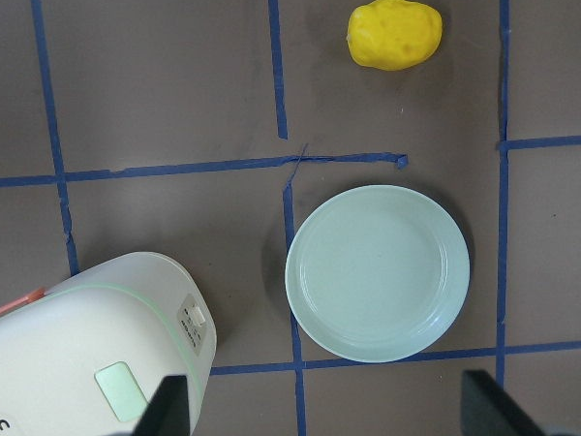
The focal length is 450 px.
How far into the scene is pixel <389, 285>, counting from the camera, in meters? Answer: approx. 0.504 m
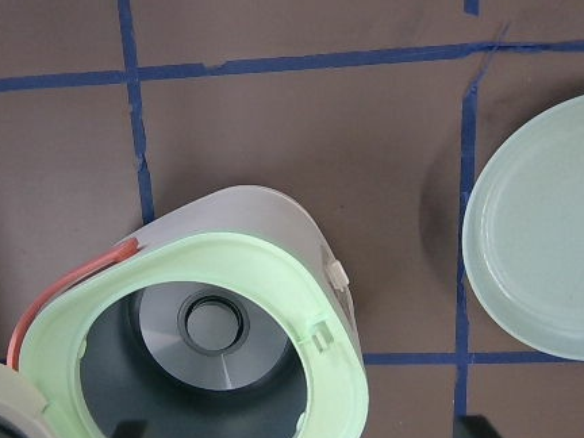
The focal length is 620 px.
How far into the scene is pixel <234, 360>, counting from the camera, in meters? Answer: approx. 0.450 m
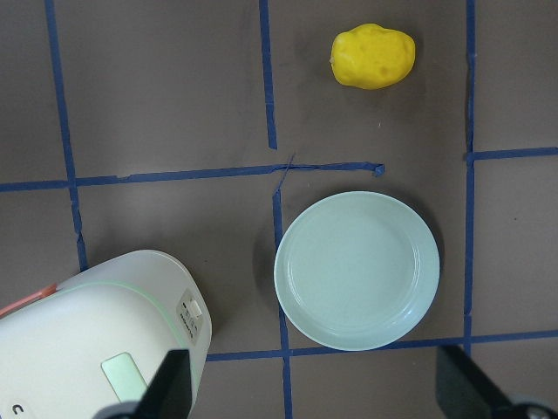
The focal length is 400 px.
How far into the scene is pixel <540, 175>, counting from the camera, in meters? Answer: approx. 0.495 m
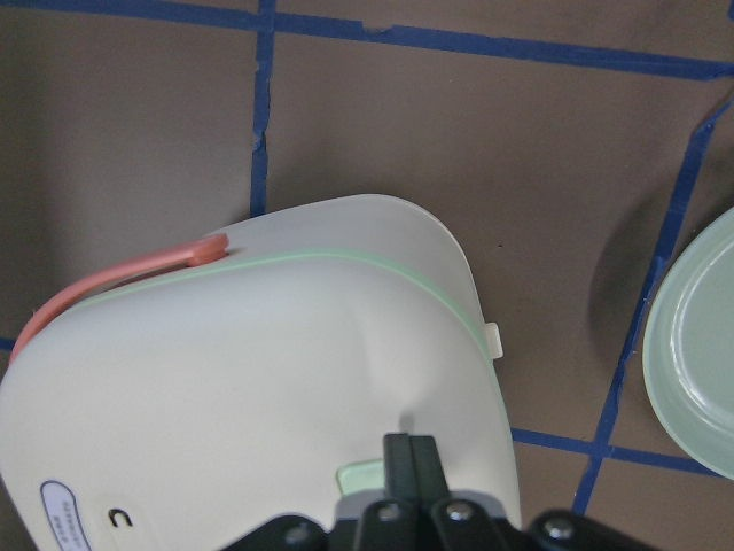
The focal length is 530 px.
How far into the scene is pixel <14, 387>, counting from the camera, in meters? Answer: approx. 0.172 m
